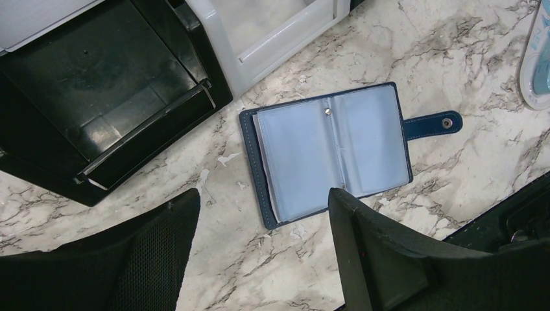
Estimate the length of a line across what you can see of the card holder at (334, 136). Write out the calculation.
Physical size ≈ 9.9 cm
Edges: (344, 91), (367, 195)
Size in pixels = √((367 − 344)² + (195 − 91)²) = 107 px
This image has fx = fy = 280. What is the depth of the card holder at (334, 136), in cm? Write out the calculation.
Depth = focal length × physical size ÷ size in pixels = 280 × 9.9 ÷ 107 = 25.9 cm
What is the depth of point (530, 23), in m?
0.334
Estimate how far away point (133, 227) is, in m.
0.090
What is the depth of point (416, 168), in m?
0.292
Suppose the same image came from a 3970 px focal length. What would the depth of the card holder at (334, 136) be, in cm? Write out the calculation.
Depth = focal length × physical size ÷ size in pixels = 3970 × 9.9 ÷ 107 = 367.3 cm
